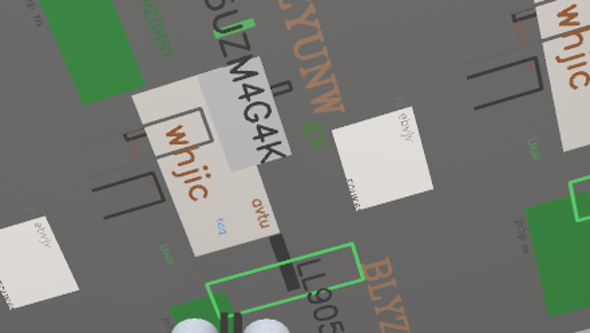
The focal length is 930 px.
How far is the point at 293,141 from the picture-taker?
0.441 ft

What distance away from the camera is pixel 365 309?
148mm

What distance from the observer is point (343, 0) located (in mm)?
126

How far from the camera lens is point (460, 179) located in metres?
0.139

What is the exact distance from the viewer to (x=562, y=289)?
148 mm

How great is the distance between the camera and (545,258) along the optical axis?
0.146 metres

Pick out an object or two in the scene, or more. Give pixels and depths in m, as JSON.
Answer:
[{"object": "book", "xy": [179, 123], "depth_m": 0.132}]
